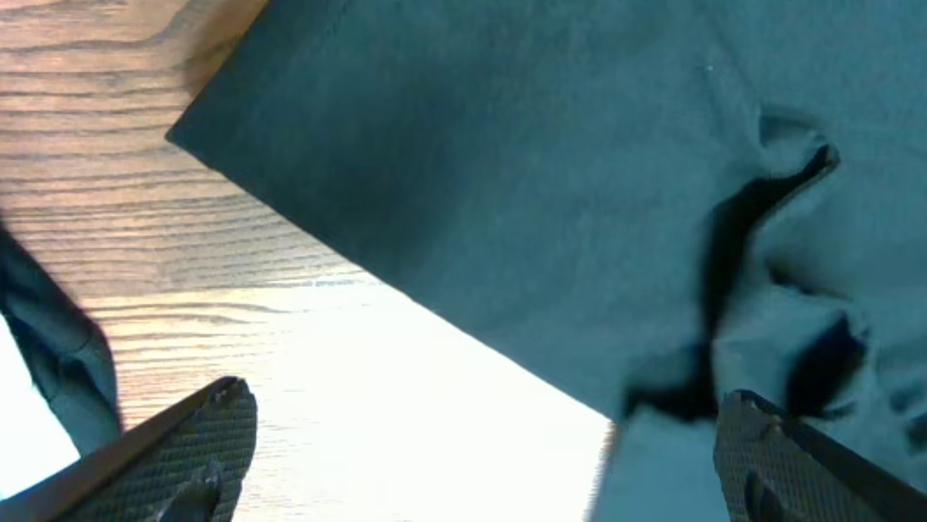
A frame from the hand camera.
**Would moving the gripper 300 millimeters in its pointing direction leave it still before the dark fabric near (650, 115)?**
No.

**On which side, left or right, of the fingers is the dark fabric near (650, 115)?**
Right.

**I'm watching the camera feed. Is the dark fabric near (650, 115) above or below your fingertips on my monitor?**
Above.

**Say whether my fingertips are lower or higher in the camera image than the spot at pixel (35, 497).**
Higher.

